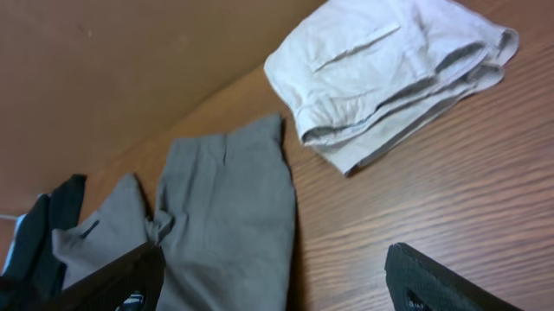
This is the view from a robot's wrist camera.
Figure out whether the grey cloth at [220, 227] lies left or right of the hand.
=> left
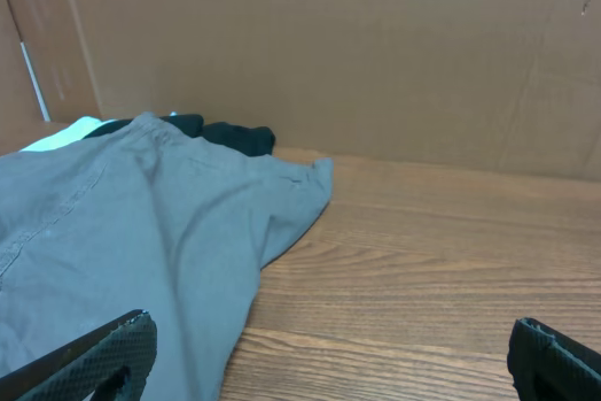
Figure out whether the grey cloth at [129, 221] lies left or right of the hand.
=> left
